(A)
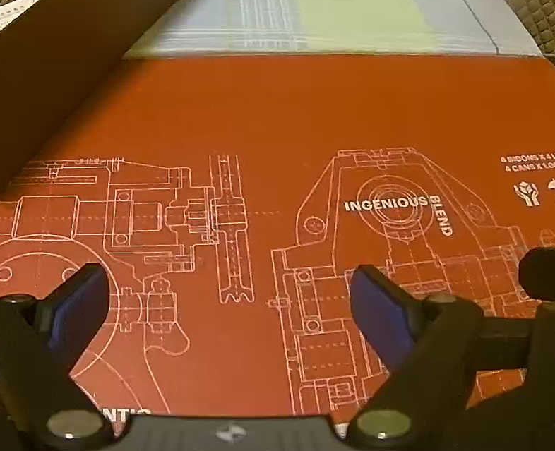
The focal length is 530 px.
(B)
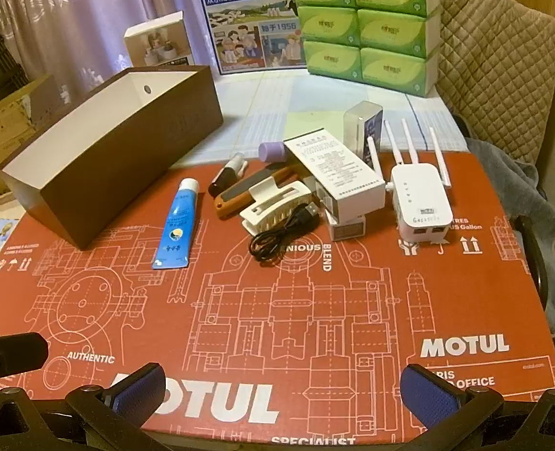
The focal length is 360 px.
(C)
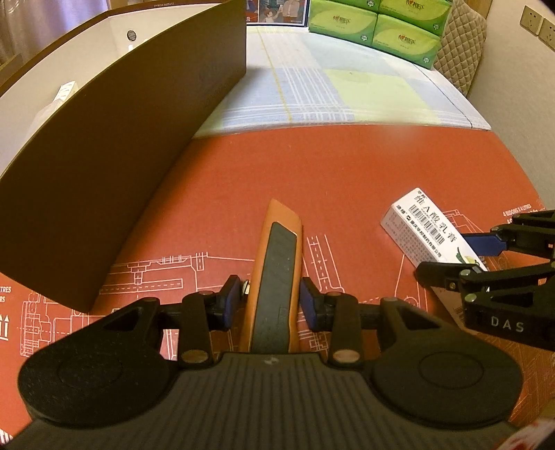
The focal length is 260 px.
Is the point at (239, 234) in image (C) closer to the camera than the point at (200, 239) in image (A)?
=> Yes
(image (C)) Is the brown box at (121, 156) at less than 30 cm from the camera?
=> Yes
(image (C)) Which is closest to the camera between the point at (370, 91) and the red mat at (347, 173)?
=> red mat at (347, 173)
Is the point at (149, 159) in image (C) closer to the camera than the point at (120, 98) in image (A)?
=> Yes
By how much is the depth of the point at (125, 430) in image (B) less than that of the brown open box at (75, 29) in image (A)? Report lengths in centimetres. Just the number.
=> 30.2
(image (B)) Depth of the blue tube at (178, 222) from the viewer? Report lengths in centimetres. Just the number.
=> 44.8
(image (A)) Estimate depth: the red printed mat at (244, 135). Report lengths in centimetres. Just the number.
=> 42.0
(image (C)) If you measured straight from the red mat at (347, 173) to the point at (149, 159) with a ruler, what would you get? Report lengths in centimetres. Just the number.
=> 17.1
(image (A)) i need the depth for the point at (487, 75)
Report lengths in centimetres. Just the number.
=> 50.5
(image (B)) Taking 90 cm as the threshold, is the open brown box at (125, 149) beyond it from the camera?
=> No
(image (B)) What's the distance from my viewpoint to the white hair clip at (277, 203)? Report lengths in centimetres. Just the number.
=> 41.9
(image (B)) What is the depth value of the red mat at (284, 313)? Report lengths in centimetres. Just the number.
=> 34.1
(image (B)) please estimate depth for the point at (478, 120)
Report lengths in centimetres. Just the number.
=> 81.0
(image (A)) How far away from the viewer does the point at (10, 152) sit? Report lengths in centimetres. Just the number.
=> 35.1
